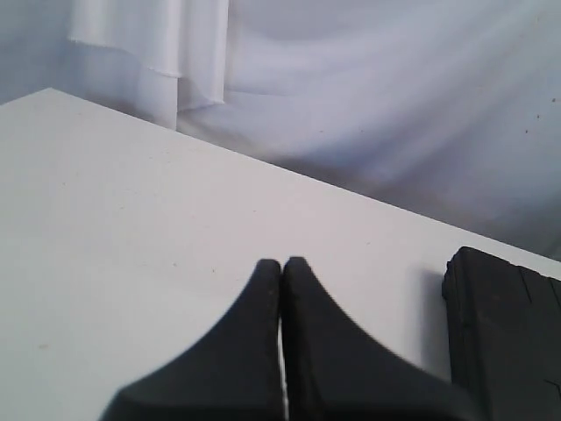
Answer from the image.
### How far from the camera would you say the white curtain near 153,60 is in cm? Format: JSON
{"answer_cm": 77.3}

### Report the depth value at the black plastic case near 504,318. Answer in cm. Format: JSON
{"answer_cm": 43.8}

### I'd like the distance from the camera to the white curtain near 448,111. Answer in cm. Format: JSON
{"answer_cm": 74.8}

